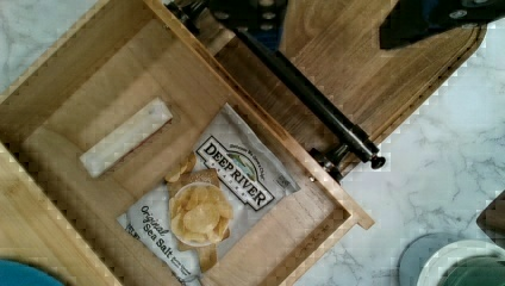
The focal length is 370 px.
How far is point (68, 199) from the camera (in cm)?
46.3
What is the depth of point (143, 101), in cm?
46.6
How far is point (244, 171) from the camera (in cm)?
41.7
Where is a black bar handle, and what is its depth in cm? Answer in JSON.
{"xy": [309, 99], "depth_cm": 39.2}
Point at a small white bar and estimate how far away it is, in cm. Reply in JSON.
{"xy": [125, 137], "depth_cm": 43.1}
